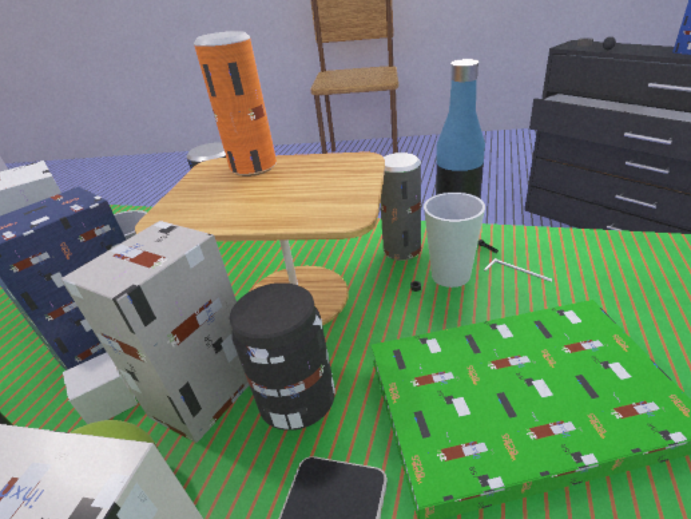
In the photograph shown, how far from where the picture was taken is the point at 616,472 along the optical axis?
0.320 m

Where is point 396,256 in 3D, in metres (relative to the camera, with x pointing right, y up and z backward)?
(0.070, 0.004, -0.586)

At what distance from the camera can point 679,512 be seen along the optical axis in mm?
292

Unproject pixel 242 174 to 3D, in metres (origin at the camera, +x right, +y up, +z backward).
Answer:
(-0.111, 0.092, -0.491)

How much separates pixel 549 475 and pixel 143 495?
0.270 meters

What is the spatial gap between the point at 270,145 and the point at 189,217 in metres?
0.126

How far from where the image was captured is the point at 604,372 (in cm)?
37.2

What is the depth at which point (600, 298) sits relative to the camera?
0.486 metres

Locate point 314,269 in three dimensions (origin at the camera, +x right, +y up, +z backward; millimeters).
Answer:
(-40, -14, -584)

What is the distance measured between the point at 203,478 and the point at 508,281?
39.5 centimetres

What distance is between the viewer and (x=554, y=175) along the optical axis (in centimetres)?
174.7

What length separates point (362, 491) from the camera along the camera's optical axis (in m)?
0.328

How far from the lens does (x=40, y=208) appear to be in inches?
17.18

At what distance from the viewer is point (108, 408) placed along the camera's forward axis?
0.422 m

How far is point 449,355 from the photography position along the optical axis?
0.411 metres
